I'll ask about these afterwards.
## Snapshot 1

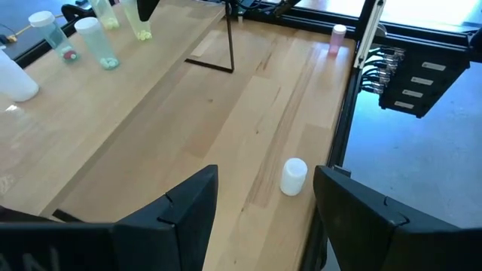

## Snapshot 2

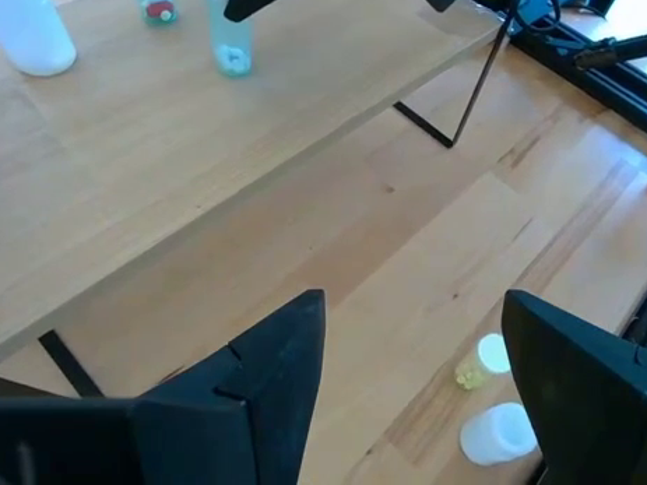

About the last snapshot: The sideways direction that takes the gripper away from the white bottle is right.
